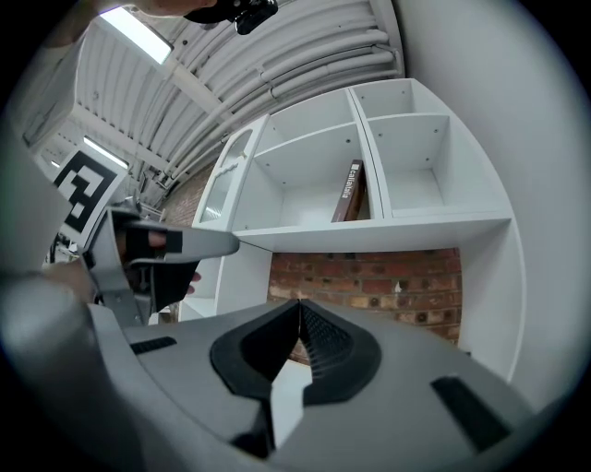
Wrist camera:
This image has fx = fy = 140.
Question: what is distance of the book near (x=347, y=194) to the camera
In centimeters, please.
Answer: The book near (x=347, y=194) sits about 35.3cm away.

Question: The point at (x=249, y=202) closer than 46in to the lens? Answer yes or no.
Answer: yes

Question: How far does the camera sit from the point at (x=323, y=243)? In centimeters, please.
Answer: It's roughly 38.5cm from the lens.

